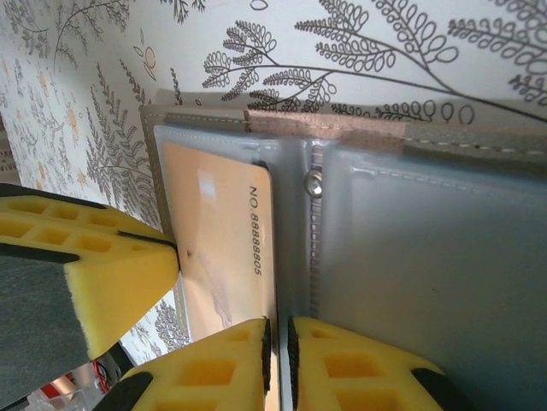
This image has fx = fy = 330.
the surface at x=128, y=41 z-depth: 5.3 inches
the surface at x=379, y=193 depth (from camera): 2.5 inches
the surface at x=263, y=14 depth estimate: 3.2 inches
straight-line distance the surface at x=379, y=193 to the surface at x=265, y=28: 2.0 inches
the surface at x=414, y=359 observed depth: 2.6 inches
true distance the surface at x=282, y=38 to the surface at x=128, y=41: 3.4 inches
